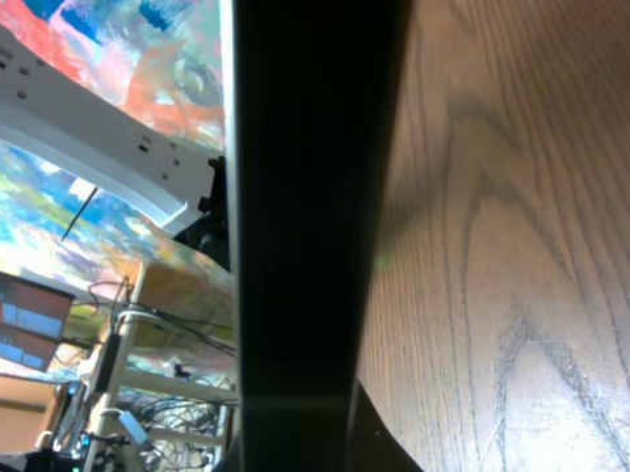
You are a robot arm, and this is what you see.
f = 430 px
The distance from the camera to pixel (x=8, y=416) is 325.2 cm.
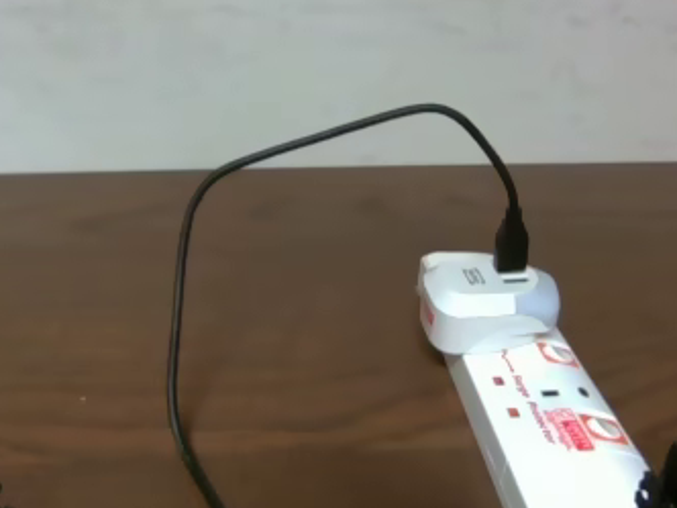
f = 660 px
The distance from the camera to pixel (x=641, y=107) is 61.8 cm.
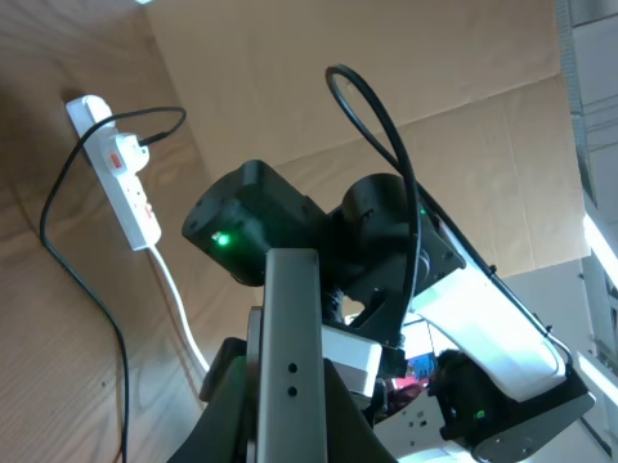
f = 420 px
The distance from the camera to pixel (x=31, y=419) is 33.4 cm.
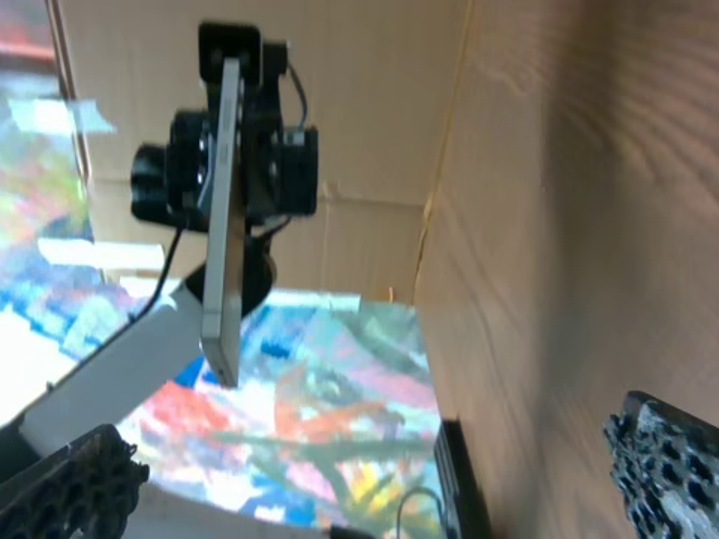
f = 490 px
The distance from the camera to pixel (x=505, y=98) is 54.8 cm.
